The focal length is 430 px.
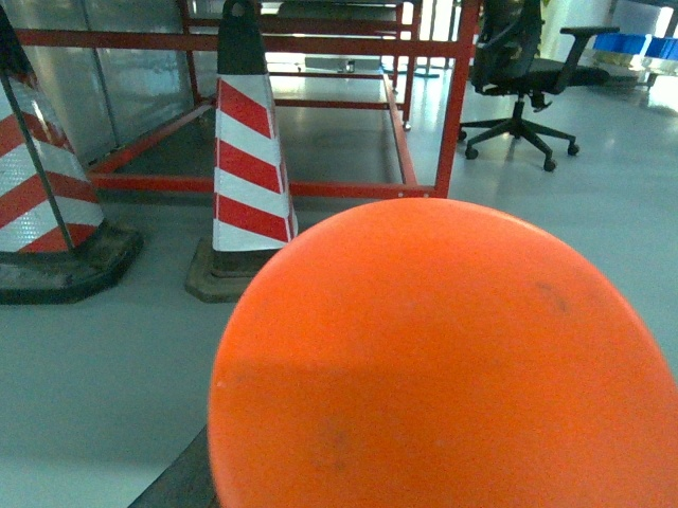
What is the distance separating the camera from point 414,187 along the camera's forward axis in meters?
1.376

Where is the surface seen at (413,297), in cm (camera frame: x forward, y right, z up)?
(7.4, 1.2, -0.6)

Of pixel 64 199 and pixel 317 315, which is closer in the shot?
pixel 317 315

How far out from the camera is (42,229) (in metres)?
1.033

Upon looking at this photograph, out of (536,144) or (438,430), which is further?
(536,144)

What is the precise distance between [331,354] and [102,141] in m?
1.980

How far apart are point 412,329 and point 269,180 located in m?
1.004

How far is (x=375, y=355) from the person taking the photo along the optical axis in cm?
7.0

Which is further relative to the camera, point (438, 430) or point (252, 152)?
point (252, 152)

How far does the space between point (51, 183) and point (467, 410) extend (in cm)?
120.3

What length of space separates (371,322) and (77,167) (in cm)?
127.8

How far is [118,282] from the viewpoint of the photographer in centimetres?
113.7

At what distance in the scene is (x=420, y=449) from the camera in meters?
0.063

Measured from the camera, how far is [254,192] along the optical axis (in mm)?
1038

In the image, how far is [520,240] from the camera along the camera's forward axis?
8.2 cm

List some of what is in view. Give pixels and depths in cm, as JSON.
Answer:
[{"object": "orange capacitor", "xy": [445, 361], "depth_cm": 6.8}]

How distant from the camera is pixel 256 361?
0.074 m

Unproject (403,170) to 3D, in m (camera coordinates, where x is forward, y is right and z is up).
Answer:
(1.534, 0.207, 0.329)
